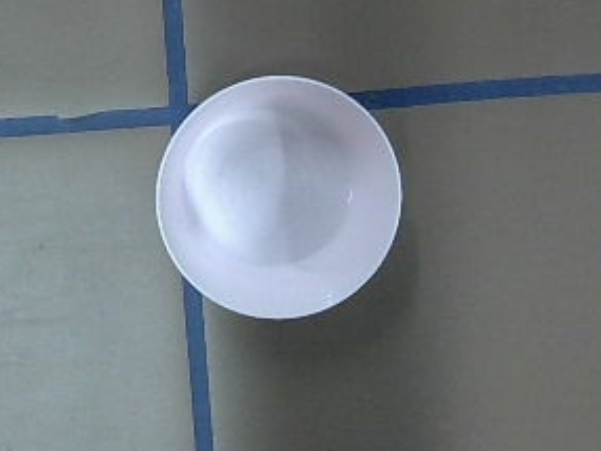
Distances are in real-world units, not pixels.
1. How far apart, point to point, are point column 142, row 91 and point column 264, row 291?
4.8 inches
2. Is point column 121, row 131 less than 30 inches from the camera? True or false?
true
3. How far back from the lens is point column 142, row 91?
19.7 inches
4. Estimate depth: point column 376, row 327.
21.1 inches
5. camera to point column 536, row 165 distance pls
20.9 inches
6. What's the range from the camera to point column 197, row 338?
20.7 inches
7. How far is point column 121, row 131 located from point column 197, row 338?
4.7 inches
